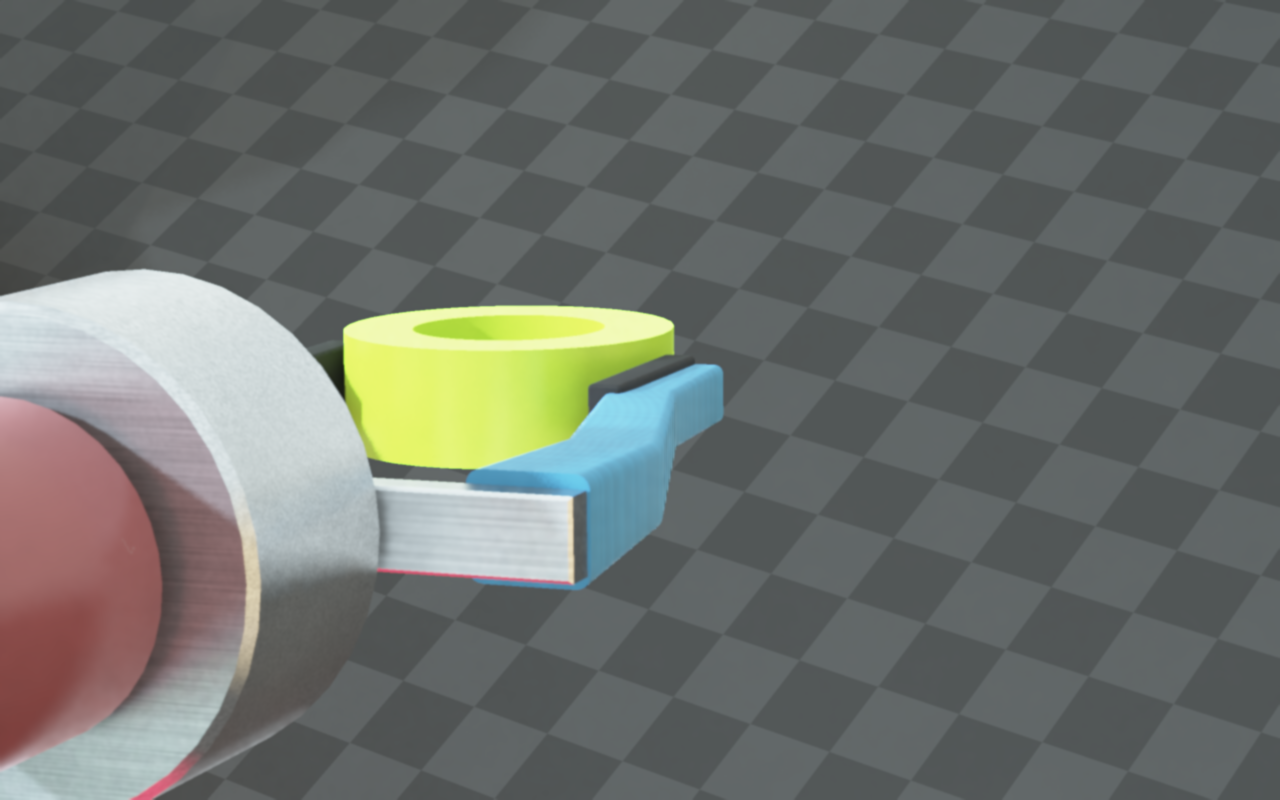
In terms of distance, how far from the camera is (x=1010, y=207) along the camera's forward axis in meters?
2.199

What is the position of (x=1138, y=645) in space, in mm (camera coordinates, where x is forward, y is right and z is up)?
(1903, 268, -132)

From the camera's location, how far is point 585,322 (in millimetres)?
596

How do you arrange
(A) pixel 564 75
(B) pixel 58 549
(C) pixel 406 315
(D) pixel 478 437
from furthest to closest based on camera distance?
1. (A) pixel 564 75
2. (C) pixel 406 315
3. (D) pixel 478 437
4. (B) pixel 58 549

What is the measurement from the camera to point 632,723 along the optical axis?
1.938 metres

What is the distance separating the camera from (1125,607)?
1926 millimetres

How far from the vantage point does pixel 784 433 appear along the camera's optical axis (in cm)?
208.8

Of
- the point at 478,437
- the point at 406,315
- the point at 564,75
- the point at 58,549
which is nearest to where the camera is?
the point at 58,549

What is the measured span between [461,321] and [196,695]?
17.5cm

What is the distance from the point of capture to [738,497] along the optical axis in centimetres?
205.5

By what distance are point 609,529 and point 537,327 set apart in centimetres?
13.8

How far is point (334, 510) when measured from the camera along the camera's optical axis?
17.68 inches

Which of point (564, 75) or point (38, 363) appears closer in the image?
point (38, 363)

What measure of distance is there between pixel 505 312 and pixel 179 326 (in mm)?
166

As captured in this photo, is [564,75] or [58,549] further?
[564,75]

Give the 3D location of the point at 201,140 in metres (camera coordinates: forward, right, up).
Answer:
(2.434, -0.302, 0.179)

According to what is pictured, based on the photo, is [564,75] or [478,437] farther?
[564,75]

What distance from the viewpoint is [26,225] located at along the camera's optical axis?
7.883 ft

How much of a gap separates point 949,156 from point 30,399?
6.038ft

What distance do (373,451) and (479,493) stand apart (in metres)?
0.118

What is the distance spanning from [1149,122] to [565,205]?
37.8cm

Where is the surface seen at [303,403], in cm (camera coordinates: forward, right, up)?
(45.1, -4.3, 0.0)

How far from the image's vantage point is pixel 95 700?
0.423 metres
